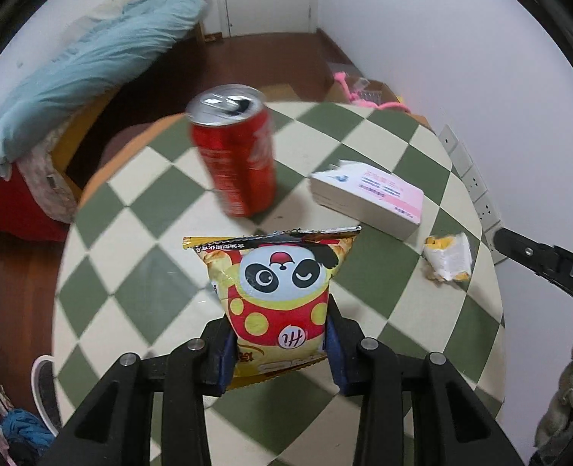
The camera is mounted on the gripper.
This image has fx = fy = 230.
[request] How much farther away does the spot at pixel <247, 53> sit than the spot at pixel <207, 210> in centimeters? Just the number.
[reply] 113.5
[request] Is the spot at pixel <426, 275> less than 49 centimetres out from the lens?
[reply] yes
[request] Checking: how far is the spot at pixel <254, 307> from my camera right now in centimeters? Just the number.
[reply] 8.7
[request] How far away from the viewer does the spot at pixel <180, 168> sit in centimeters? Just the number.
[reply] 27.5
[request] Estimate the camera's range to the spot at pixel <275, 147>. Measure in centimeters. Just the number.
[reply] 29.0
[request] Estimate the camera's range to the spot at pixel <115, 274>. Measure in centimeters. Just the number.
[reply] 21.0
